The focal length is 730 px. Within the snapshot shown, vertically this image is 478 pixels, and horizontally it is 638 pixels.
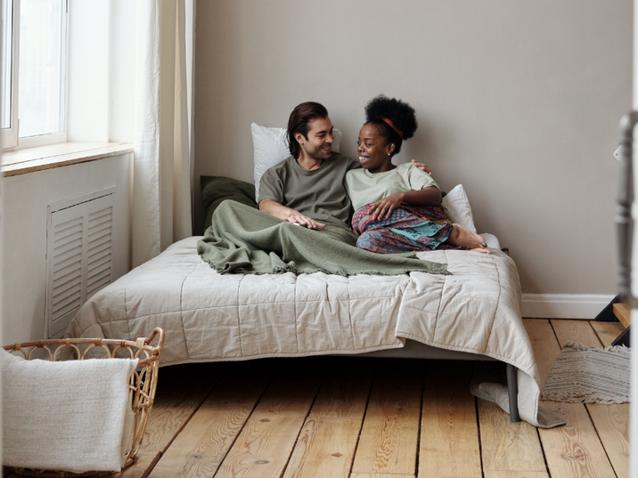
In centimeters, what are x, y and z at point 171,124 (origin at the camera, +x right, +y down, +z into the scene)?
(-64, -50, 317)

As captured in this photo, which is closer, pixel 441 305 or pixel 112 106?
pixel 441 305

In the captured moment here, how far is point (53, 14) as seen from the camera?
301 cm

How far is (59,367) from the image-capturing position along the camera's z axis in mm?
1791

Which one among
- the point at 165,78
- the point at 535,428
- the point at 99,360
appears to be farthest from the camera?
the point at 165,78

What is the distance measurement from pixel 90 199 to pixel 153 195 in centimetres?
41

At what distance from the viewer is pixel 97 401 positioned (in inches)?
69.8

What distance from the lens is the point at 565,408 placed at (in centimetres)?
240

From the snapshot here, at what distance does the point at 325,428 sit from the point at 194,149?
1890mm

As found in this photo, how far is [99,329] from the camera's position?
90.0 inches

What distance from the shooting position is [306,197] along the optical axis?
3274 millimetres

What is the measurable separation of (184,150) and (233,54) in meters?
0.63

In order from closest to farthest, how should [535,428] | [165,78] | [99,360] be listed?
[99,360], [535,428], [165,78]

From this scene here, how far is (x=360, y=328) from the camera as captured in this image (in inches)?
90.5

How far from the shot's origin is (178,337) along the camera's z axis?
7.61 ft

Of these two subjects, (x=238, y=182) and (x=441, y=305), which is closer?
(x=441, y=305)

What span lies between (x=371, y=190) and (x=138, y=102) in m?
1.05

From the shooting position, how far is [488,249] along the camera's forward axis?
3024mm

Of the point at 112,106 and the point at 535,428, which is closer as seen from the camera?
the point at 535,428

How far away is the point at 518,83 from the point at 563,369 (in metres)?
1.42

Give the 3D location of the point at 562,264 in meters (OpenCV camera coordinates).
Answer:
(1.19, 0.13, 3.56)

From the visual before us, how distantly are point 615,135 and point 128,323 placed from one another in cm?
244

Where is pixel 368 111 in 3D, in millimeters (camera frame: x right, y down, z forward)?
(229, -589, 3378)
